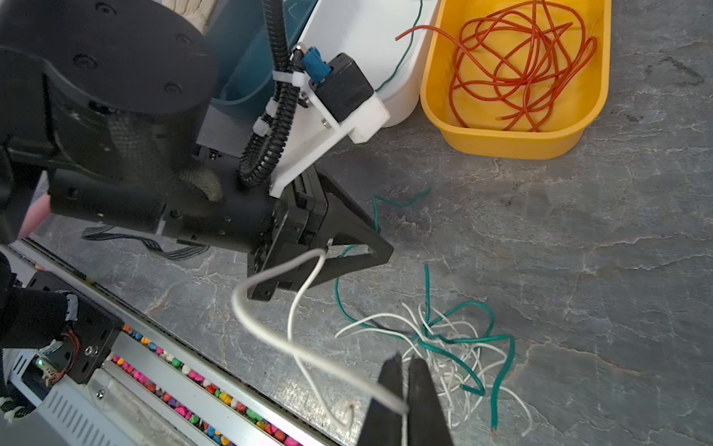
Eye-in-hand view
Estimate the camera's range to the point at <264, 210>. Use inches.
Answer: about 8.9 inches
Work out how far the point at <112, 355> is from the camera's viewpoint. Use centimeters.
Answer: about 47.7 centimeters
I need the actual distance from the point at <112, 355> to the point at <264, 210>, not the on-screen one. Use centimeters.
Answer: about 37.3 centimeters
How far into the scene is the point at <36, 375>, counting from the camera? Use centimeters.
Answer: about 51.2 centimeters
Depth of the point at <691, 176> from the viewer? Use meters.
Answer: about 0.263 meters
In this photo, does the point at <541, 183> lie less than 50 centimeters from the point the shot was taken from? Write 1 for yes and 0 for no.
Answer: 1
